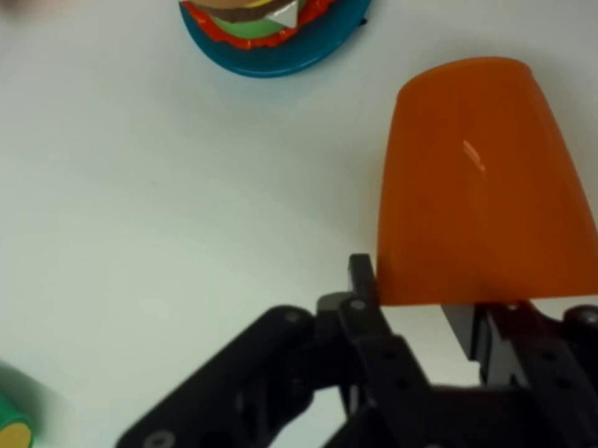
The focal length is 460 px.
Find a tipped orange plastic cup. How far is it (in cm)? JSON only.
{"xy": [486, 186], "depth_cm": 13.7}
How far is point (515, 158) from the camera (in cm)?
13.9
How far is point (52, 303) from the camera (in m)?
0.258
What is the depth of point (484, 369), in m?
0.132
